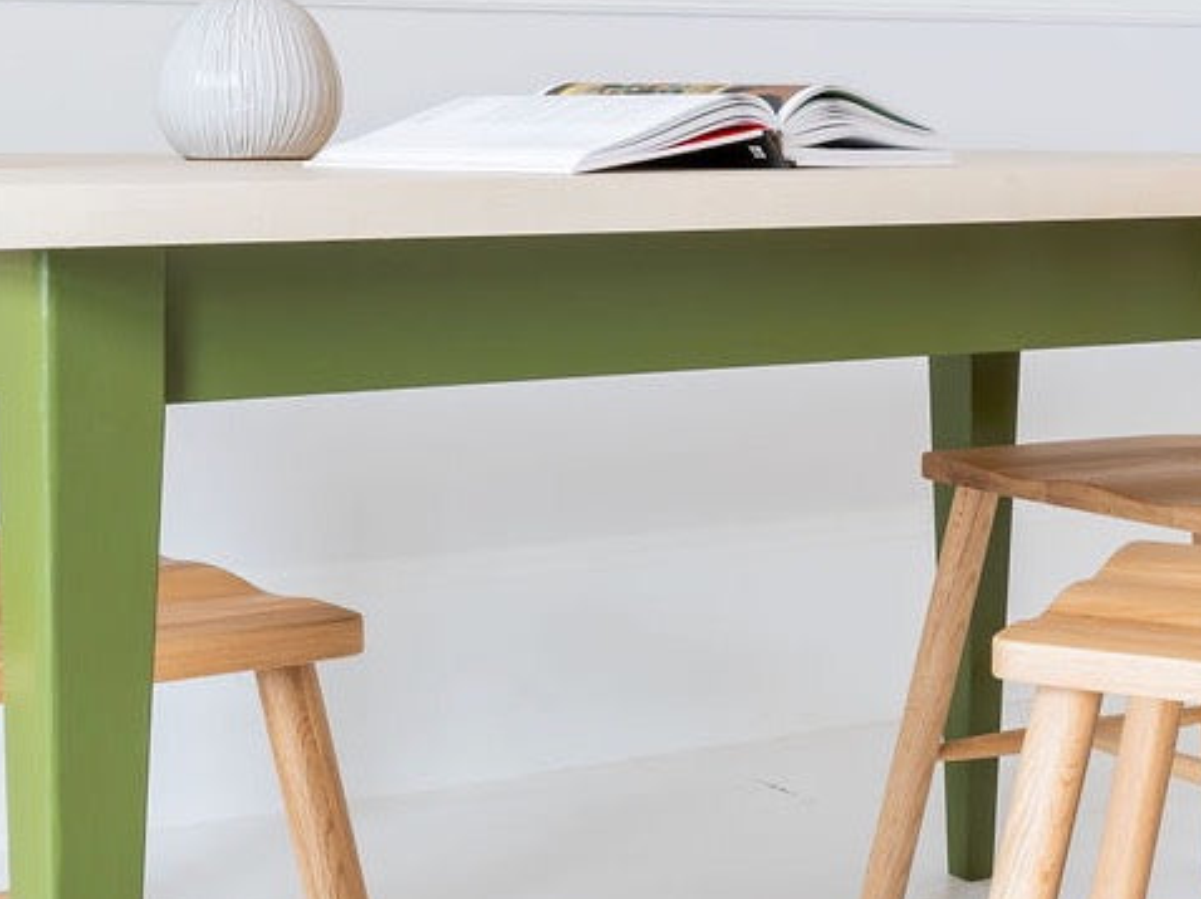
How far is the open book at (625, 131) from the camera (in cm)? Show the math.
Edge pixels: (321, 150), (937, 150)
Real size: about 36.0 cm
Apparent size = 937 - 321 = 616 px
Focal length: about 2380 px
Depth = focal length * real size / apparent size = 2380 * 36.0 / 616 = 139.1 cm
